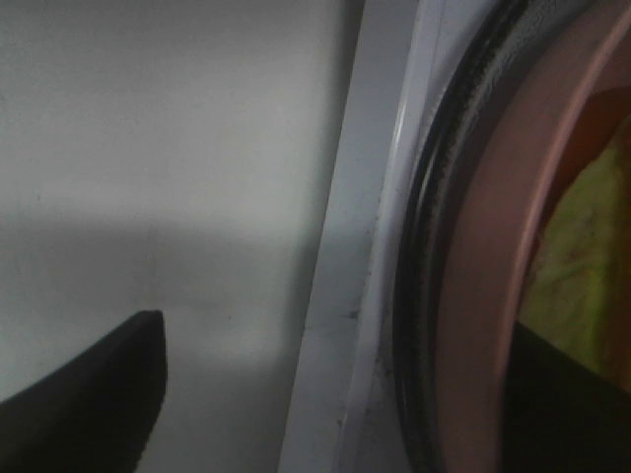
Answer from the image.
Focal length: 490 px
Q: Which sits further from the lens, the pink plate @ (x=493, y=246) or the sandwich @ (x=581, y=246)?
[a] the pink plate
[b] the sandwich
A: [b]
Q: Can you tell how far the spot at (x=247, y=307) is from the camera?
[a] 260 mm
[b] 170 mm
[c] 398 mm
A: [b]
Q: What is the depth value of the spot at (x=306, y=338)?
[a] 68 mm
[b] 103 mm
[c] 156 mm
A: [c]
Q: Find the depth of the spot at (x=148, y=138).
[a] 148 mm
[b] 220 mm
A: [a]
Q: Depth estimate for the spot at (x=522, y=398), please.
[a] 52 mm
[b] 173 mm
[c] 95 mm
A: [c]
Q: Let me know whether the spot at (x=350, y=24) is farther from the camera than 260 mm.
[a] Yes
[b] No
A: [b]
